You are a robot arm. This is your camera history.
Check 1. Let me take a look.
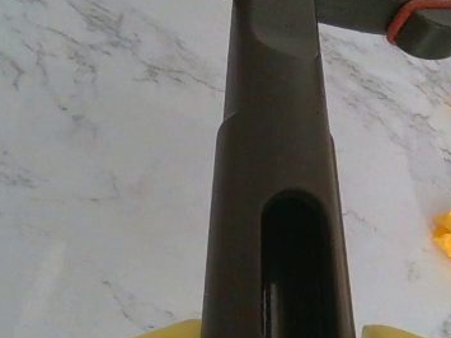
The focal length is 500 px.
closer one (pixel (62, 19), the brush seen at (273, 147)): brush seen at (273, 147)
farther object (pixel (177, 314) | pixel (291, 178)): pixel (177, 314)
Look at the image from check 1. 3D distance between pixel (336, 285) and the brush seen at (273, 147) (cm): 2.6
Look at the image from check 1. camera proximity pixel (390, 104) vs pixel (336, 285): pixel (336, 285)
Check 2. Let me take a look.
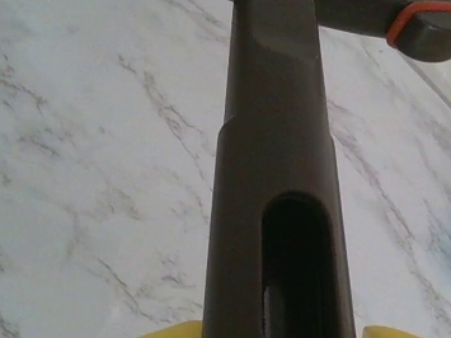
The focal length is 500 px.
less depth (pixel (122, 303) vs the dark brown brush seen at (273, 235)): dark brown brush seen at (273, 235)
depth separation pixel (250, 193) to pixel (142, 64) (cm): 26.8
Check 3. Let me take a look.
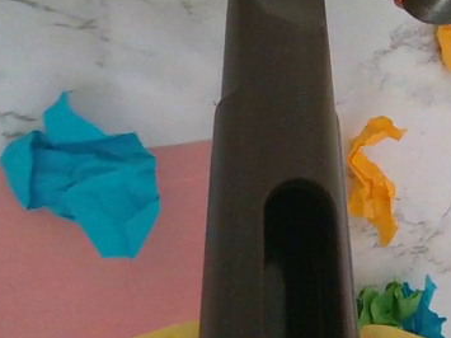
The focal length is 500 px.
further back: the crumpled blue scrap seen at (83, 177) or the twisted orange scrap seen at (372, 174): twisted orange scrap
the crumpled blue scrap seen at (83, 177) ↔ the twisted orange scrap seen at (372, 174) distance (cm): 13.4
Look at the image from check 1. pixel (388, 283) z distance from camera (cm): 27.3
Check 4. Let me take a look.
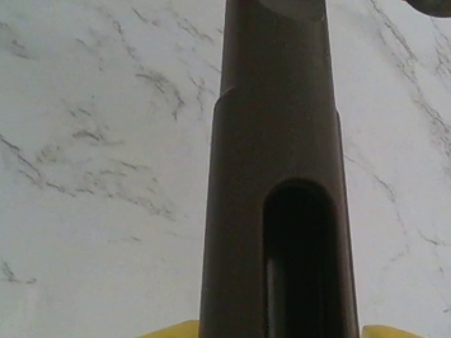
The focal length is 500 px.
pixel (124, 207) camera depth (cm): 20.4
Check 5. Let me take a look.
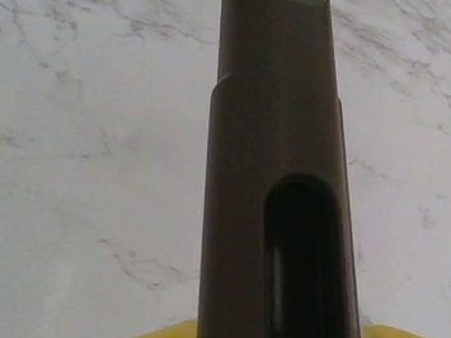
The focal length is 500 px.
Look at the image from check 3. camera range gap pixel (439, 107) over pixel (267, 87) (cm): 19.4
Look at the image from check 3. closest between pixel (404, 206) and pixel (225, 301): pixel (225, 301)
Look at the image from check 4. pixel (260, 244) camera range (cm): 7.2
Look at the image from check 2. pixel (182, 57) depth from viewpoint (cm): 37.3
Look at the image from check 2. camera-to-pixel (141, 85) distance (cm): 33.9
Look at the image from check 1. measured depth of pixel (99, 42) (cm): 26.4
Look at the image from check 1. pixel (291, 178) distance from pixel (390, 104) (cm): 27.1
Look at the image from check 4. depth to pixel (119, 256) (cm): 19.5
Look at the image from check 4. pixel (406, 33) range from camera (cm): 33.4
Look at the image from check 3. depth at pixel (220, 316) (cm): 7.1
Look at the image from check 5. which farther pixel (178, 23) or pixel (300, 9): pixel (178, 23)
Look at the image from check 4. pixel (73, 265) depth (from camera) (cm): 18.7
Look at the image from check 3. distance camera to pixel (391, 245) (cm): 26.9
